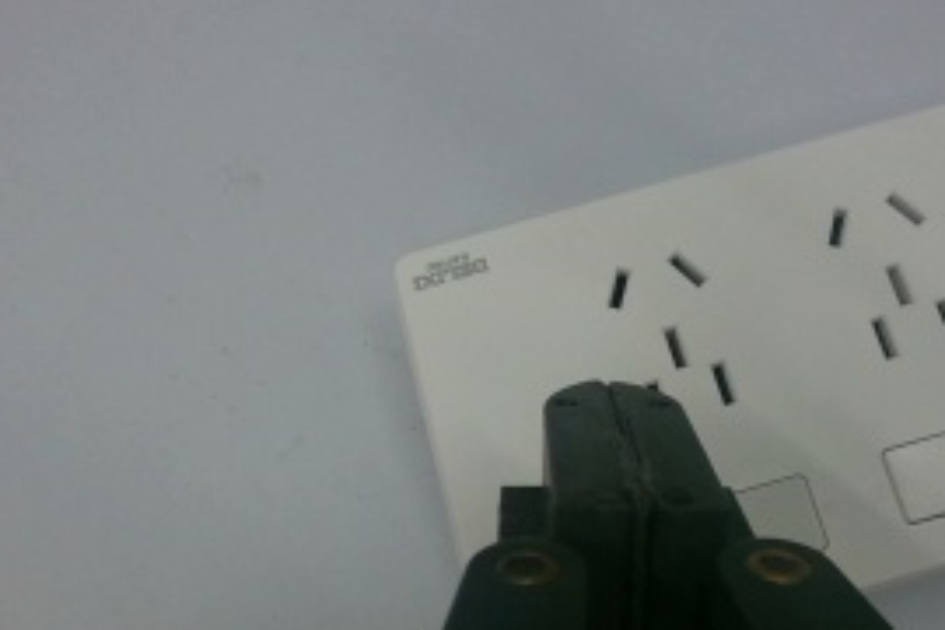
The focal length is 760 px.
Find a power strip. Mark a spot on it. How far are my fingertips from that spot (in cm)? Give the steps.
Where the fingertips would meet: at (597, 445), depth ≈ 11.2 cm
Power strip: at (918, 316), depth ≈ 14.3 cm
Ahead = object depth − fingertip depth = 14.3 − 11.2 = 3.1 cm
Right of the fingertips ≈ 6.3 cm
Down from the fingertips ≈ -2.2 cm
Straight-line distance = √(ahead² + right² + down²) = √(3.1² + 6.3² + (-2.2)²) = 7.4 cm
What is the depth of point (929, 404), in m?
0.139
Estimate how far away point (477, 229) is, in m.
0.179
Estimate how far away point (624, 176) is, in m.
0.180
